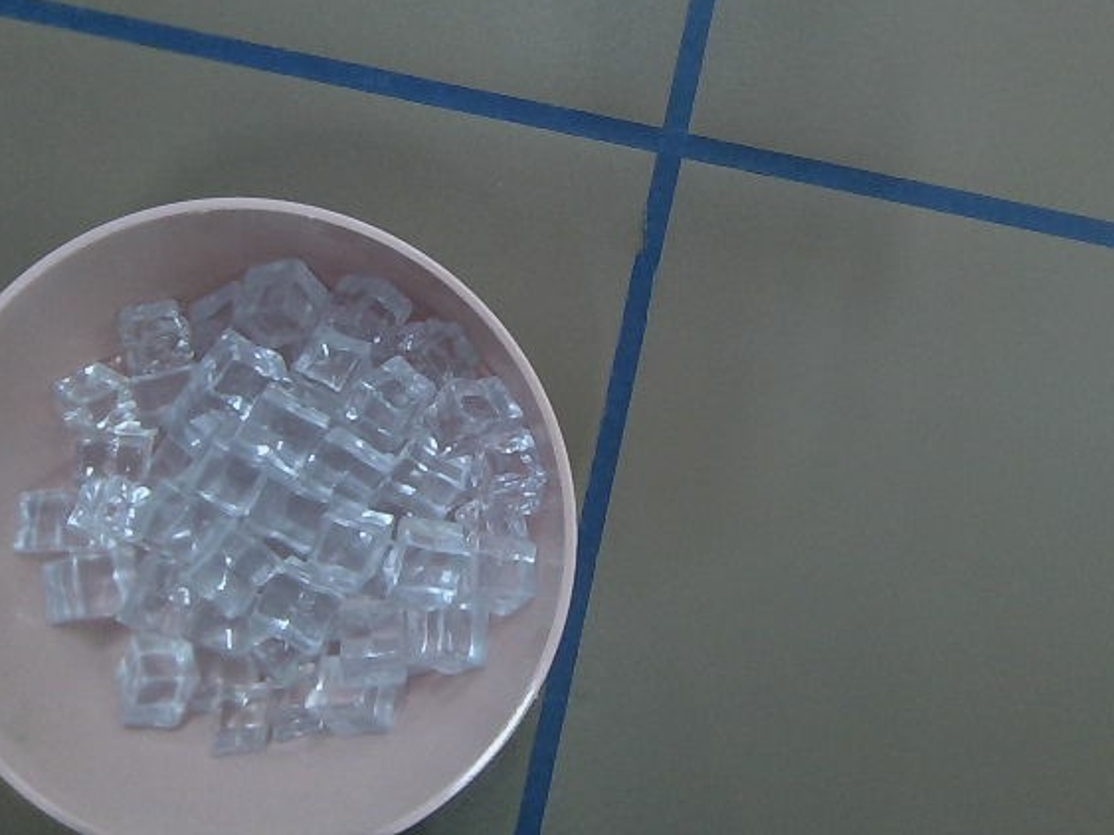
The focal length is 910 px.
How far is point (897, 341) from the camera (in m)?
0.372
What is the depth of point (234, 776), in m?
0.314
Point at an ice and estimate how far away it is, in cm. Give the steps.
Location: (155, 335)
Endpoints: (122, 344), (189, 328)
Apparent size = √((189 − 122)² + (344 − 328)²) = 69 px
Real size ≈ 2.4 cm
Depth = focal length × real size ÷ apparent size = 910 × 2.4 ÷ 69 = 31.7 cm
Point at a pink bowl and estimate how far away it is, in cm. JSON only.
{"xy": [32, 685], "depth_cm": 30.0}
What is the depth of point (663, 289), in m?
0.371
